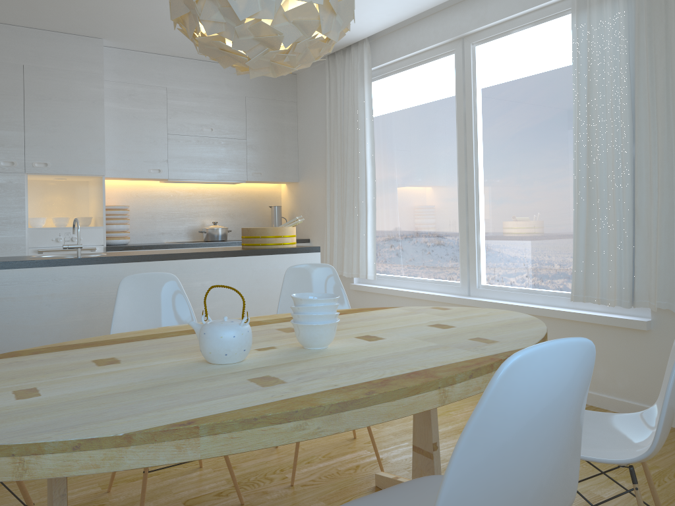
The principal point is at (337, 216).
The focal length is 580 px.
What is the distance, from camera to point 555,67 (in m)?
3.72

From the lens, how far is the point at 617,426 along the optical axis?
5.91ft

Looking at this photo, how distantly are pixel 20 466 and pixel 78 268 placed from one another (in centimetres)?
222

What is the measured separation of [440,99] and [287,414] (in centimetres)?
375

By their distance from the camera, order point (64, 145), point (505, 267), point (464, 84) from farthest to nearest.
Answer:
1. point (64, 145)
2. point (464, 84)
3. point (505, 267)

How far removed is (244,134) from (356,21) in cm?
179

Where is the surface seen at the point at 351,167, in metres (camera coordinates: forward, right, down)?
(5.26, 0.13, -0.44)

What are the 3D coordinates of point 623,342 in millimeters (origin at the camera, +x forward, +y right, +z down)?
(3271, 1606, 711)

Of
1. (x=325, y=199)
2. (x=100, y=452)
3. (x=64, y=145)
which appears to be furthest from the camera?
(x=325, y=199)

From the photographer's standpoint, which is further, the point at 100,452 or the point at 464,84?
the point at 464,84

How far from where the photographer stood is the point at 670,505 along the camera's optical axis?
223 centimetres

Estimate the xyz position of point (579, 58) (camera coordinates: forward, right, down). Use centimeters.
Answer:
(341, 142, -92)

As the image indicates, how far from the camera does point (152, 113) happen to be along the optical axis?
17.5 ft

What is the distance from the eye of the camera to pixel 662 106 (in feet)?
9.86

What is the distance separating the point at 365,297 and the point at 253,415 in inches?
163

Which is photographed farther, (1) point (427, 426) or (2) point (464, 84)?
(2) point (464, 84)

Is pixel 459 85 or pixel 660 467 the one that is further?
pixel 459 85

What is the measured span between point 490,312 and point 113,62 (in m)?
4.19

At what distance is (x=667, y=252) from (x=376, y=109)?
113 inches

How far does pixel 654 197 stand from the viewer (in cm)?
304

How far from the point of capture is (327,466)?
8.69ft

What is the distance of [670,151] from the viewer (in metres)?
2.98

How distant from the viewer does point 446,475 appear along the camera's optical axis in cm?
93
